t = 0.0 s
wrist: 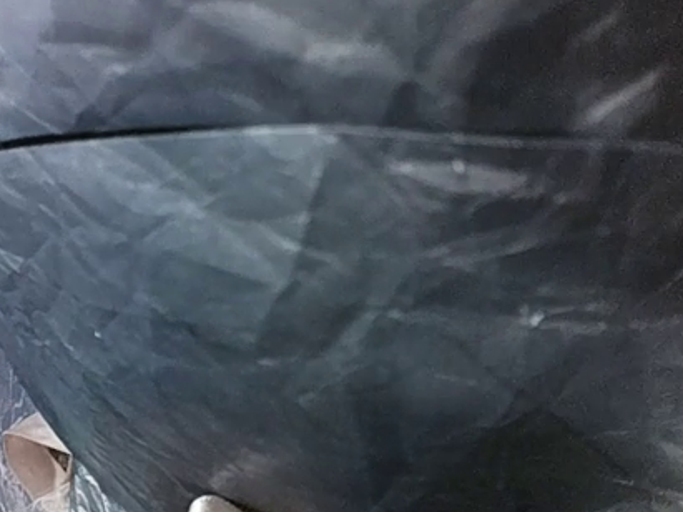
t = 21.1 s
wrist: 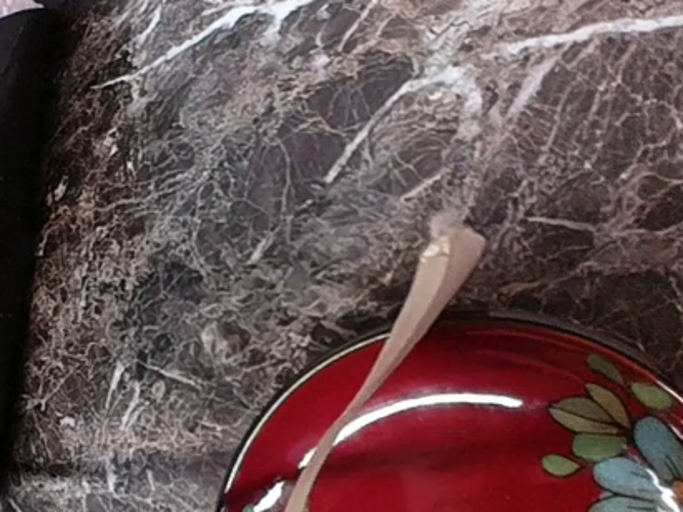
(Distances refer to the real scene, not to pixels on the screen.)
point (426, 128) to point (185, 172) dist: 4 inches
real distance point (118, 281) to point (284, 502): 6 inches
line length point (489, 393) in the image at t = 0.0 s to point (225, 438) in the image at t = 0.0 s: 2 inches
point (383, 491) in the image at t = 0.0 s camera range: 3 inches
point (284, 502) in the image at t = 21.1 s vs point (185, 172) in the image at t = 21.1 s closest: Point (284, 502) in the image at t = 21.1 s
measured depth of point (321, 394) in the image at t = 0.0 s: 3 inches
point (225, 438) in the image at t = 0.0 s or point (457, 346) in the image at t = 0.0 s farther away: Point (225, 438) in the image at t = 0.0 s
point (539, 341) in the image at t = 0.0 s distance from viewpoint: 2 inches
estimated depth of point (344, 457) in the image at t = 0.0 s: 3 inches
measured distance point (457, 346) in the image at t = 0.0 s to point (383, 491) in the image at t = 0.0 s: 1 inch
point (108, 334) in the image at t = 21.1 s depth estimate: 9 inches
